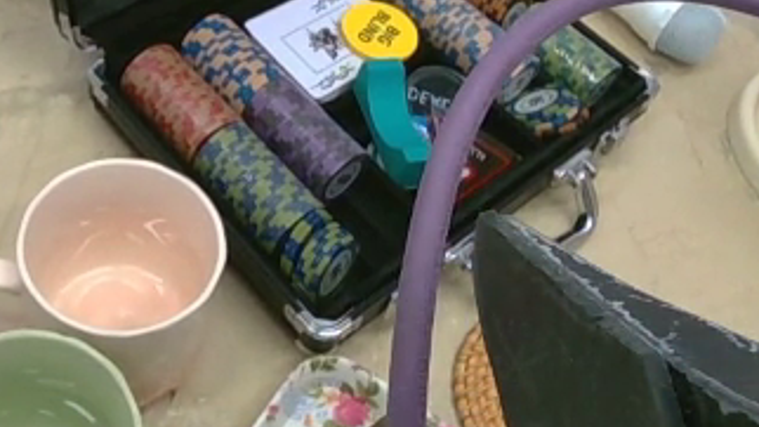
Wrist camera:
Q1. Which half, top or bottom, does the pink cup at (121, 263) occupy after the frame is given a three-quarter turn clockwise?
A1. bottom

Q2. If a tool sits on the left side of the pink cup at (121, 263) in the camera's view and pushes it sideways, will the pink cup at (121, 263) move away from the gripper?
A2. no

